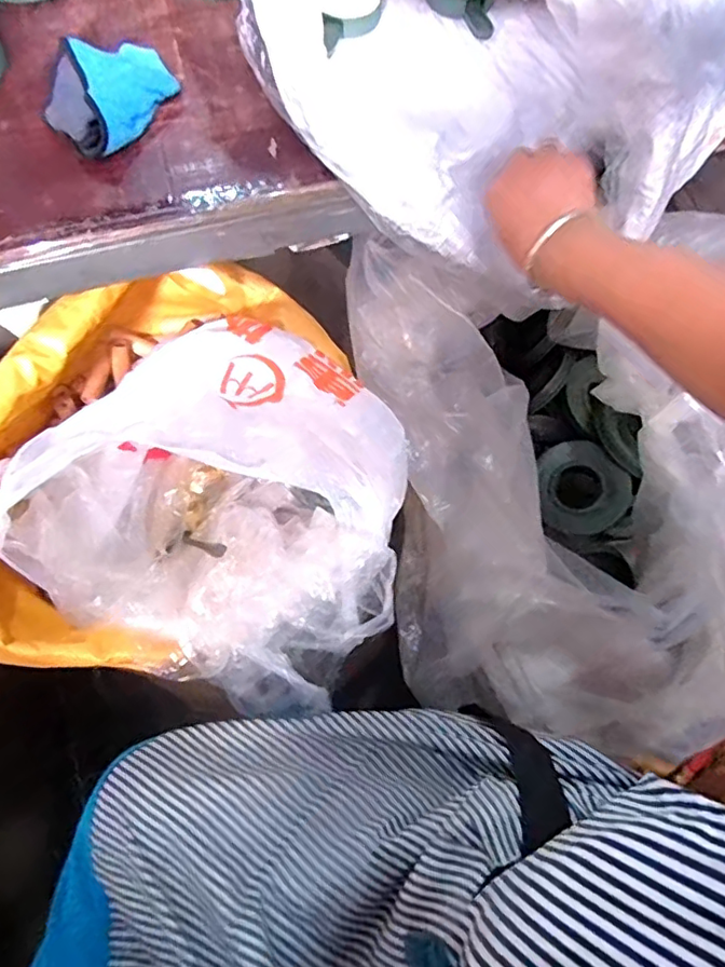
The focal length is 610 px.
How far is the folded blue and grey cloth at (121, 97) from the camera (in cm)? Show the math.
Edge pixels: (51, 91), (181, 91)
Physical size ≈ 11.8 cm
Size in pixels = 181 − 51 = 130 px
Depth = focal length × physical size ÷ size in pixels = 610 × 11.8 ÷ 130 = 55.4 cm
